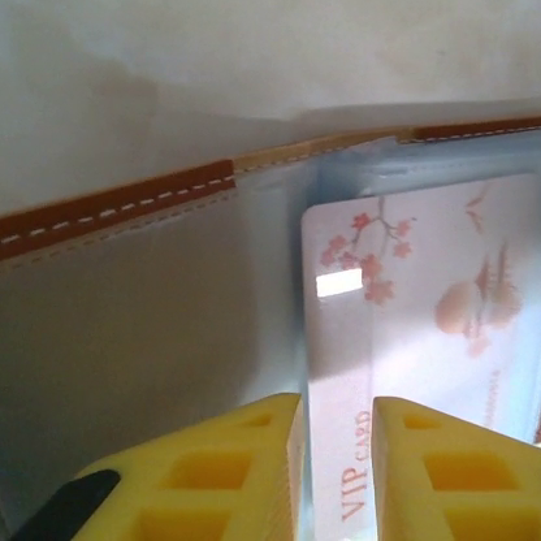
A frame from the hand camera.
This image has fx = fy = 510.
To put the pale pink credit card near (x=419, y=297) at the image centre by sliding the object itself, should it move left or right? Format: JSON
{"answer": "left"}

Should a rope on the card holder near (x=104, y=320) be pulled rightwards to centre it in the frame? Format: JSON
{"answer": "yes"}

